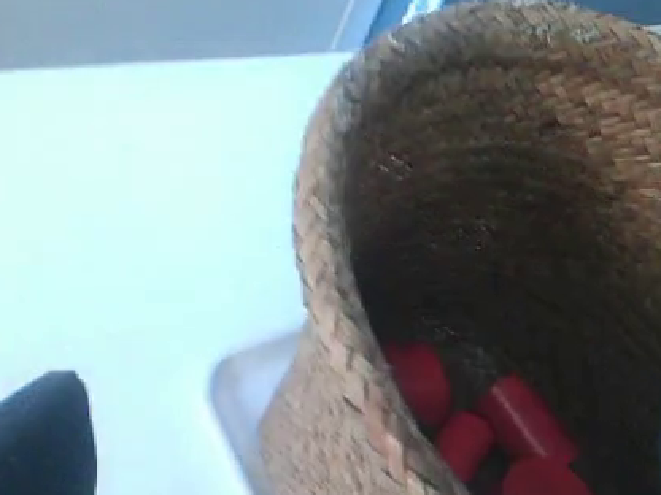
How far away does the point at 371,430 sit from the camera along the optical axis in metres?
0.198

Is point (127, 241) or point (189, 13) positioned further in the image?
point (189, 13)

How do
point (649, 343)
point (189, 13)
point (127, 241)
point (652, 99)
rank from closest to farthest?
1. point (652, 99)
2. point (649, 343)
3. point (127, 241)
4. point (189, 13)

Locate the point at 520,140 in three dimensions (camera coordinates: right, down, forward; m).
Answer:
(0.093, -0.053, 0.377)

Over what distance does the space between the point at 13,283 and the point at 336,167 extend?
0.285 m

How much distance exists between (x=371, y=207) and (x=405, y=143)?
3.4cm

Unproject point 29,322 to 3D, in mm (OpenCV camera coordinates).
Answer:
(-166, 41, 447)

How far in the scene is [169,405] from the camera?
0.437m

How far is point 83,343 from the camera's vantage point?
44.8 cm

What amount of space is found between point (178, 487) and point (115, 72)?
31.7cm

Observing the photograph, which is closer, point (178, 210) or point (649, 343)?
point (649, 343)

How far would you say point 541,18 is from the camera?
335mm

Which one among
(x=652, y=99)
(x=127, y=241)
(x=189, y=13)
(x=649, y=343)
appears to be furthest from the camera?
(x=189, y=13)

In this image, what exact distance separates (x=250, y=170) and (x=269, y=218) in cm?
4.4

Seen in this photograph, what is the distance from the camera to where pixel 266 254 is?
1.698 ft

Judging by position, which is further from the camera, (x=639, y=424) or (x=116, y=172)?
(x=116, y=172)

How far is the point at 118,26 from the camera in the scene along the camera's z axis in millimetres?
892

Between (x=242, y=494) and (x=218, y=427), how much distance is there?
0.038 metres

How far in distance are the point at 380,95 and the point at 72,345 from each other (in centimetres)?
25.0

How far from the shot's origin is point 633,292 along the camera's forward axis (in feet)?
1.368

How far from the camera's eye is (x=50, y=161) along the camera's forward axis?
1.702ft

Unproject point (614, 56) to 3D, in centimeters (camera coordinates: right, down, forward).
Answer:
(12.9, -8.7, 34.7)

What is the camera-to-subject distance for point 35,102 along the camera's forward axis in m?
0.546
